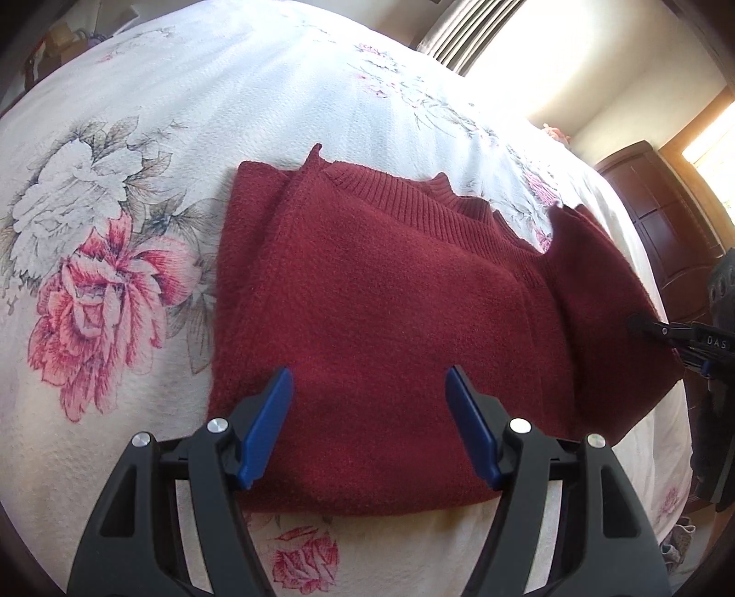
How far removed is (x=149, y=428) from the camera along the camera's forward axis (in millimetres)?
97

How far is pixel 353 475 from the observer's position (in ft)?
0.383

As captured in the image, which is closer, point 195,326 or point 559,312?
point 195,326

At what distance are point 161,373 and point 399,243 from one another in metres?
0.185

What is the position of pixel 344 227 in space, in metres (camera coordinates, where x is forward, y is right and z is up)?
(0.197, -0.018, 0.054)

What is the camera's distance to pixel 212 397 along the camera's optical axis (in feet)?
0.336

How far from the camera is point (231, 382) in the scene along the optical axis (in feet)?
0.352

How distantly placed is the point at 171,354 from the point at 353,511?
0.403ft

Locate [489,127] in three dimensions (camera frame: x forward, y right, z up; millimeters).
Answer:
(615, 326, 479)

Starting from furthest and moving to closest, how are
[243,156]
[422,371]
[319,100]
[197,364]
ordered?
[319,100], [243,156], [422,371], [197,364]

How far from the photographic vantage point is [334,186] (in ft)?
0.707

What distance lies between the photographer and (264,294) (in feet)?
0.442

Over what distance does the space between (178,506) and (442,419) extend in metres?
0.154

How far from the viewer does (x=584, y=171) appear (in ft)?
2.742

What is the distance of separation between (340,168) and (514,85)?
1724mm

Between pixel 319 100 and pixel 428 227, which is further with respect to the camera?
pixel 319 100

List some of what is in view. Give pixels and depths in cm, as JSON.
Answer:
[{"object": "floral bed", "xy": [184, 101], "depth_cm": 20.4}]

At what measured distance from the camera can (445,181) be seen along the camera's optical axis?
32.8 centimetres
